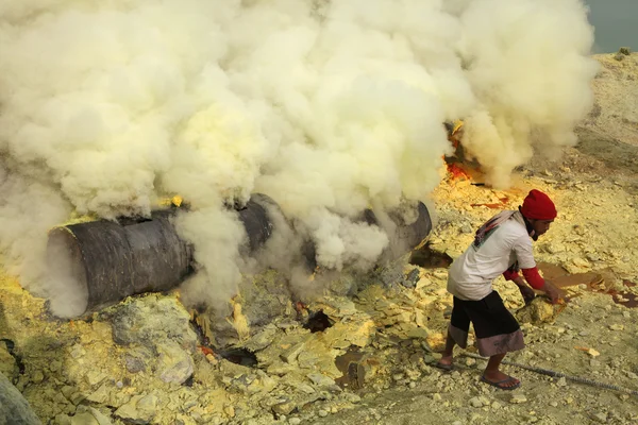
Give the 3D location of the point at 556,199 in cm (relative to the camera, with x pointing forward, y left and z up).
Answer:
(895, -382, 21)

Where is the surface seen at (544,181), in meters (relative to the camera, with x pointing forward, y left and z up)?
(9.75, -3.96, 0.55)

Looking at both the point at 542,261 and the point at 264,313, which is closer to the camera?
the point at 264,313

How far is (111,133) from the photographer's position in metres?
4.30

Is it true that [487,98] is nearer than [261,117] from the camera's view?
No

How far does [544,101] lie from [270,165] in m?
5.33

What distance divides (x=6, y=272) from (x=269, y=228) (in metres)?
2.13

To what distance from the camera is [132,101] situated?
4.42m

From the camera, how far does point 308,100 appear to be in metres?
6.22

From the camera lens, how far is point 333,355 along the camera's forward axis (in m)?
4.82

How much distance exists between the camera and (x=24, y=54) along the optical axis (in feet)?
13.9

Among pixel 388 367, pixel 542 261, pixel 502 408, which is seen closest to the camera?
pixel 502 408

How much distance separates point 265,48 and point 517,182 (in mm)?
5491

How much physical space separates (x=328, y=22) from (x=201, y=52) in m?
2.59

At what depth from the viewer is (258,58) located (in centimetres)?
634

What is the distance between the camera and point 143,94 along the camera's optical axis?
443 cm

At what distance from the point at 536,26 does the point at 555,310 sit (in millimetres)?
5352

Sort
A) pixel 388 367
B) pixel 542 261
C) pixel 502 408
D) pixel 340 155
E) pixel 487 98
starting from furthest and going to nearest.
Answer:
pixel 487 98
pixel 542 261
pixel 340 155
pixel 388 367
pixel 502 408

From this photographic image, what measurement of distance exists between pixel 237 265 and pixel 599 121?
10483mm

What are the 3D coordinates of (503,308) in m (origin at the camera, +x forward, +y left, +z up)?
(4.02, -1.33, -0.70)

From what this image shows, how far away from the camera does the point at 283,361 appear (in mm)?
4637

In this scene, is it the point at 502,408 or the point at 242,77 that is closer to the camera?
the point at 502,408

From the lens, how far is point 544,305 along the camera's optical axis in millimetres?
4559
